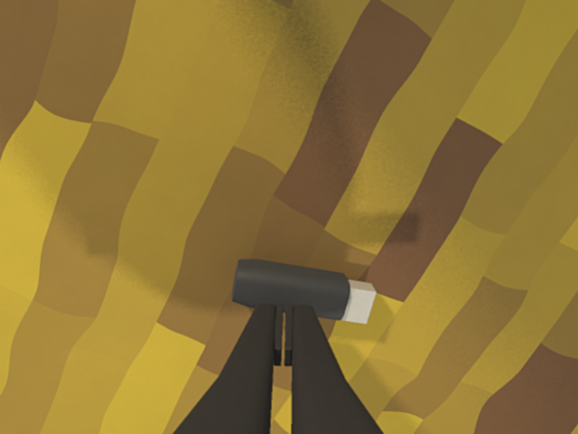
gripper approach offset of the plug: 0.6 centimetres
hand-frame displacement to the point at [460, 128]: 5.6 centimetres to the right, 4.8 centimetres up, 3.2 centimetres forward
forward reach from the jaw tips to the point at [241, 108]: 2.6 centimetres
the point at [451, 405] distance from fingertips: 9.3 centimetres
wrist-cam end effector alignment to the plug: 0.6 centimetres to the right, 0.4 centimetres up
